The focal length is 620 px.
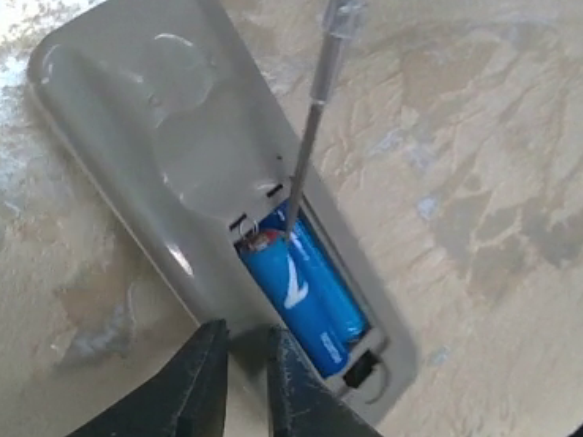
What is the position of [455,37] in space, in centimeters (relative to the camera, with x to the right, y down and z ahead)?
(5.4, -5.9, 20.5)

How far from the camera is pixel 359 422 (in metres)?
0.09

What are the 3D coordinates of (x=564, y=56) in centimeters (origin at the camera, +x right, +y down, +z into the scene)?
(10.0, -5.9, 22.7)

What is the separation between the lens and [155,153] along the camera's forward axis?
0.462ft

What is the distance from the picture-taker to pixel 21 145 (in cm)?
15.0

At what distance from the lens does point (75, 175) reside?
0.513ft

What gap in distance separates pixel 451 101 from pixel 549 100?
46 mm

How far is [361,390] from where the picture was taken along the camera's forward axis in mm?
166

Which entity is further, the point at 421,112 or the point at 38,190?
the point at 421,112

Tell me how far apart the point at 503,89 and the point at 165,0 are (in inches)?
4.99

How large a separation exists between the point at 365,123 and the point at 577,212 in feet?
0.34

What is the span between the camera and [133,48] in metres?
0.14

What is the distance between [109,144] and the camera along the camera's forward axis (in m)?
0.14

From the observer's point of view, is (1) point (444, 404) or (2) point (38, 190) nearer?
(2) point (38, 190)

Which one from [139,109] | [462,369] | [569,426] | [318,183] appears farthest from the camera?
[569,426]

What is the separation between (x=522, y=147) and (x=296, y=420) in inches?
6.58

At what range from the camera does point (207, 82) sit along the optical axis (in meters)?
0.15

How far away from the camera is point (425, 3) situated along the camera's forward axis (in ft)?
0.65

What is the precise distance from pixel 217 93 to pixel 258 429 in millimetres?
104

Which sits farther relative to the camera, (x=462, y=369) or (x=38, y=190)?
(x=462, y=369)

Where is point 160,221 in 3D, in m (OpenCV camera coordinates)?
(-0.030, 0.001, 0.141)

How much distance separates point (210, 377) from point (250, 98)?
7.2cm

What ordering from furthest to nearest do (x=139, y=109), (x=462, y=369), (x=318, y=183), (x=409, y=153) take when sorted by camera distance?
(x=462, y=369) > (x=409, y=153) > (x=318, y=183) > (x=139, y=109)
